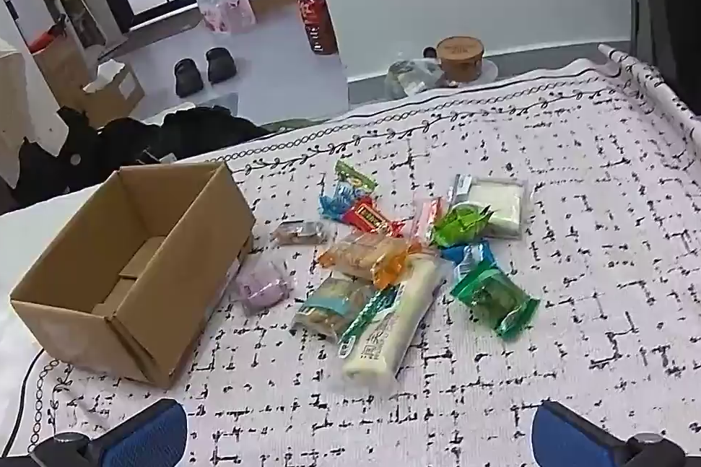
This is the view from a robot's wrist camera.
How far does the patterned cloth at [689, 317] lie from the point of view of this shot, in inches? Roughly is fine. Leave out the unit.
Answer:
14
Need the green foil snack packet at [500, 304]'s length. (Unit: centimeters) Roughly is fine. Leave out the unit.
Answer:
6
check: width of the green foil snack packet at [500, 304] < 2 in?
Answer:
yep
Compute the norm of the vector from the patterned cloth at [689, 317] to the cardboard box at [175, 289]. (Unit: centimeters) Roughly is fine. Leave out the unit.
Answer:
41
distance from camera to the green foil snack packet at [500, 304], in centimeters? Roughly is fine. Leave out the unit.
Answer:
39
